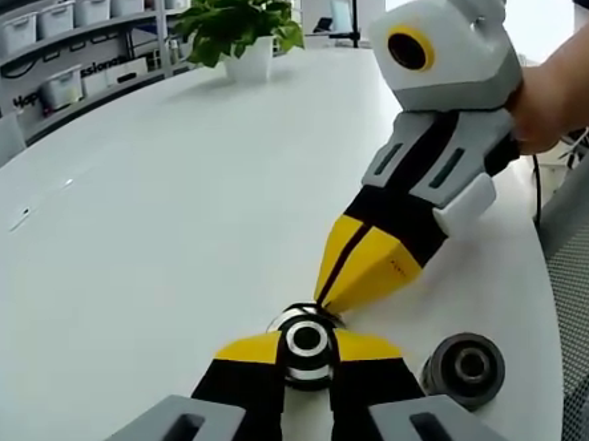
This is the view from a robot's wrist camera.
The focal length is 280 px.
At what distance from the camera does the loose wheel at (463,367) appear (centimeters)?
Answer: 10.1 cm
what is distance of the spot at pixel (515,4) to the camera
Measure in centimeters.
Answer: 266.5 cm
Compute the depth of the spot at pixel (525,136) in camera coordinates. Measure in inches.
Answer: 4.9 in
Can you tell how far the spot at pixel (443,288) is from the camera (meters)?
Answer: 0.161 m
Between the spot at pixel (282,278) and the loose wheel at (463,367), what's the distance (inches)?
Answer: 4.8 in
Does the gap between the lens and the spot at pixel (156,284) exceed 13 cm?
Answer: yes
